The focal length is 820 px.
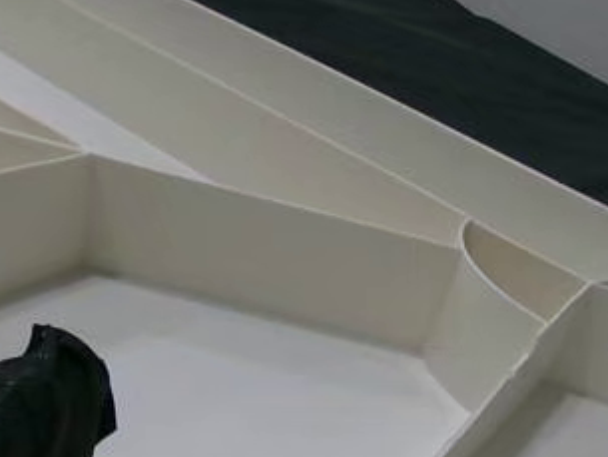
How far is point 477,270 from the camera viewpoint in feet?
0.695

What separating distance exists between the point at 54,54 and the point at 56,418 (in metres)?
0.264

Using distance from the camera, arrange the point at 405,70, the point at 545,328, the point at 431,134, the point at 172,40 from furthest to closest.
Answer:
1. the point at 405,70
2. the point at 172,40
3. the point at 431,134
4. the point at 545,328

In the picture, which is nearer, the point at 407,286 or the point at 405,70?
the point at 407,286

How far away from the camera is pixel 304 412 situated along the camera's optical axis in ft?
0.643

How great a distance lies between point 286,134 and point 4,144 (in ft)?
0.293

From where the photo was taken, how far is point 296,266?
221 mm

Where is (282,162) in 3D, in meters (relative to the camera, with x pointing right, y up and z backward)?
(-0.007, 0.021, -0.264)

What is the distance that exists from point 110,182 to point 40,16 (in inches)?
5.81

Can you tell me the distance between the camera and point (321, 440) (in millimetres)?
188

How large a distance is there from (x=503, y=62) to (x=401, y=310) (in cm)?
37.7

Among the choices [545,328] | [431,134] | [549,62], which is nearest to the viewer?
[545,328]

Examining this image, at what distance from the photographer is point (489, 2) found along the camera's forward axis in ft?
2.076

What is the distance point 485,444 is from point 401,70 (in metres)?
0.310

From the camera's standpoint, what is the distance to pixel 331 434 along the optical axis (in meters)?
0.191

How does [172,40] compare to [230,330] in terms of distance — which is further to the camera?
[172,40]

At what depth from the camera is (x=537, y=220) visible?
0.258 m

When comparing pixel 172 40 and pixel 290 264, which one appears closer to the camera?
pixel 290 264

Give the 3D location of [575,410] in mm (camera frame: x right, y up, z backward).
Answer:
(73, -49, -216)

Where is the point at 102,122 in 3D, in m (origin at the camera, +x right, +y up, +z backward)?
(-0.074, 0.038, -0.301)

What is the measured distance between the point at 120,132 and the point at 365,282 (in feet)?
0.406

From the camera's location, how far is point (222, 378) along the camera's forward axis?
0.200 m

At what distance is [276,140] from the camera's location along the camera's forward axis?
267mm
